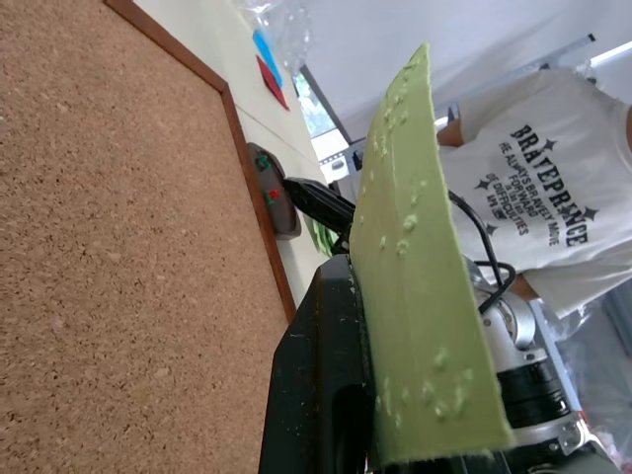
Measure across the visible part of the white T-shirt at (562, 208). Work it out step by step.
Real span ≈ 52.0 cm
Edge pixels: (514, 79), (595, 297)
Apparent span = √((595 − 514)² + (297 − 79)²) = 233 px
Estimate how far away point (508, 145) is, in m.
0.785
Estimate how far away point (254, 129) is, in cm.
38.4
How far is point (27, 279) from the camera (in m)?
0.115
